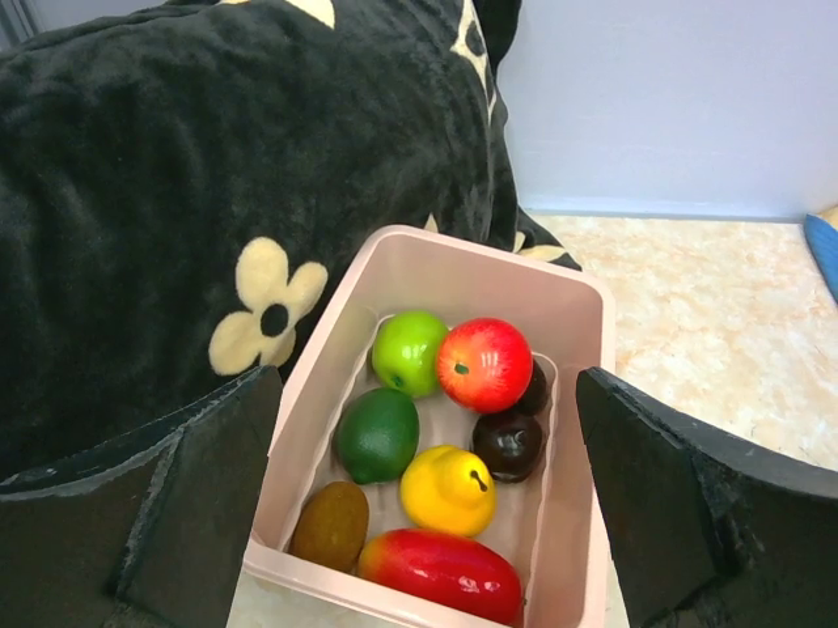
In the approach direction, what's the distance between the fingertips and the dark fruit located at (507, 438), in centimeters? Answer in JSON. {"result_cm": 11.3}
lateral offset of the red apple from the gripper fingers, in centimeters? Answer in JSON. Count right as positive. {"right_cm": 4.4}
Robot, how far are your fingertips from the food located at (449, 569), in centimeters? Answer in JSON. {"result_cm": 24.1}
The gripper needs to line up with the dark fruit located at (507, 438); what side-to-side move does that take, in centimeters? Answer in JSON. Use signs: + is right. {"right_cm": 6.5}
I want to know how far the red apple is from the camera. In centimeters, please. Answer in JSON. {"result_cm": 40.0}
